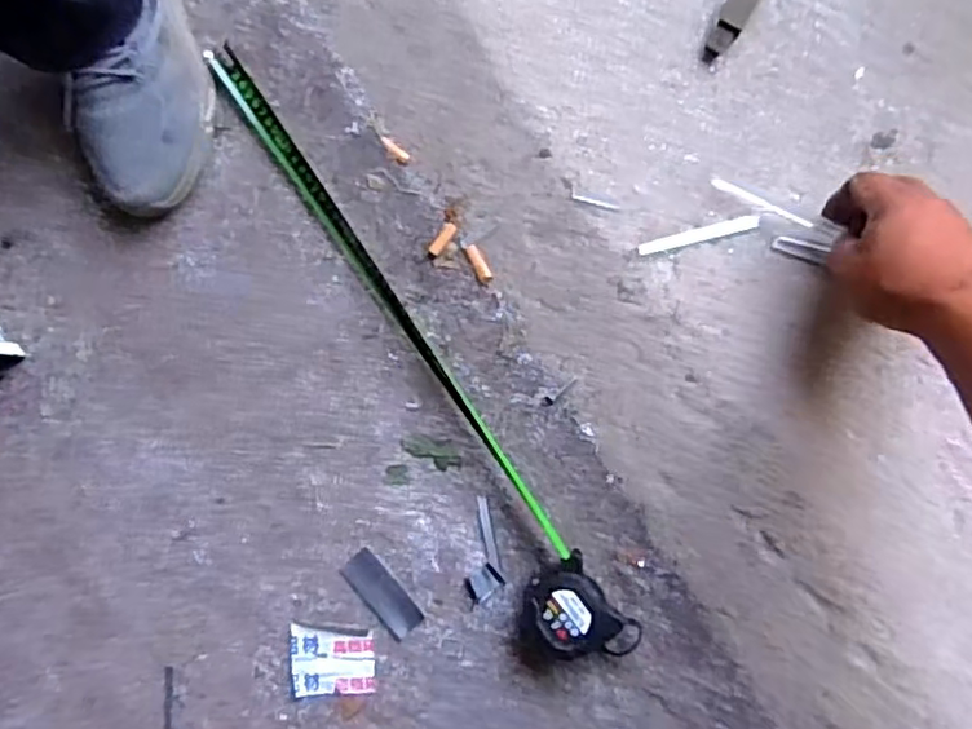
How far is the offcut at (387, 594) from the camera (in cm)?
67.5
